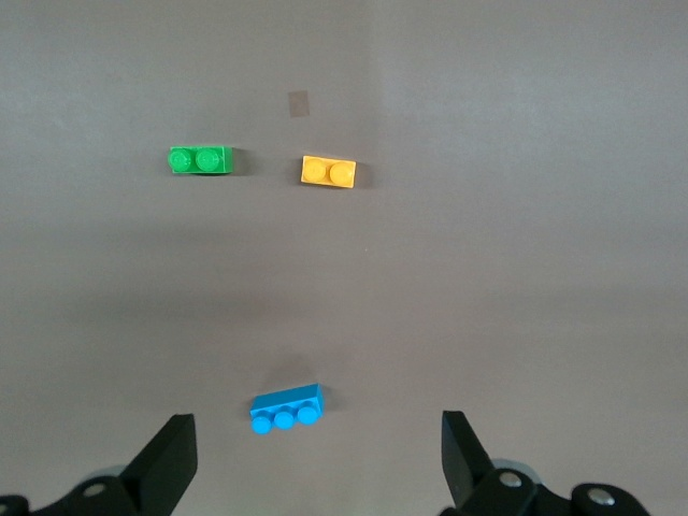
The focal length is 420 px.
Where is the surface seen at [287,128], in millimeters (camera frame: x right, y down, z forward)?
(-74, -167, 518)

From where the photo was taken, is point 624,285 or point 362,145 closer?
point 362,145

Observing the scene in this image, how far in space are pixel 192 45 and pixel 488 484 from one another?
1.791 ft

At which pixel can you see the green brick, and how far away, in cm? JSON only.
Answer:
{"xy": [201, 160], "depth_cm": 47.7}

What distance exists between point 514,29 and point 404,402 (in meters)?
0.51

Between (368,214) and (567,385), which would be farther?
(567,385)

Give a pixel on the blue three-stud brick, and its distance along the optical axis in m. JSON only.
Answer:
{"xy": [287, 409], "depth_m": 0.564}

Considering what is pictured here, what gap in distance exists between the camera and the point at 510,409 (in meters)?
0.61

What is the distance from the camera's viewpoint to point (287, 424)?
1.817 ft

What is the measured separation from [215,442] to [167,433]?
1.798 feet

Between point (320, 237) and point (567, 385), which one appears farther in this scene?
point (567, 385)

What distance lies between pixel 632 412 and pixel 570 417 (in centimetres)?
9.3

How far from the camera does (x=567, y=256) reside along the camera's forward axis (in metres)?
0.56

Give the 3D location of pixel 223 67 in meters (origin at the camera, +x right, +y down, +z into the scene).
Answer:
(-0.150, -0.236, 0.499)

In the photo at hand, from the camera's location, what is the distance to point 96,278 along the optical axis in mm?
559

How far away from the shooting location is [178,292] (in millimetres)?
566

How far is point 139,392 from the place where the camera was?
0.60 m

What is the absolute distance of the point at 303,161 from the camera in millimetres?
491

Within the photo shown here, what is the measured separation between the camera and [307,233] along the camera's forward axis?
1.802ft
